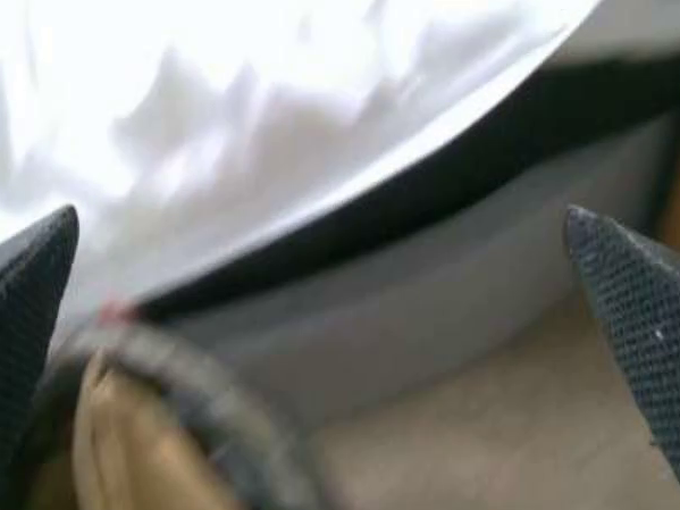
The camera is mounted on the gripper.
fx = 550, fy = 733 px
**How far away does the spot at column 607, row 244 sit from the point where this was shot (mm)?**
roughly 114mm

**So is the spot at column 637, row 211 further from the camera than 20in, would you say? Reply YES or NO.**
YES

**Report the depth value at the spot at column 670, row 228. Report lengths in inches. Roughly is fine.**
roughly 30in

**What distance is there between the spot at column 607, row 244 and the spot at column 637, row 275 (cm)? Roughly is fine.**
roughly 1cm

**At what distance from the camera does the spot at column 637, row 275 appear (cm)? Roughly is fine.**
roughly 11cm

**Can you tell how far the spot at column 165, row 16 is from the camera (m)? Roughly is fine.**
roughly 0.40m

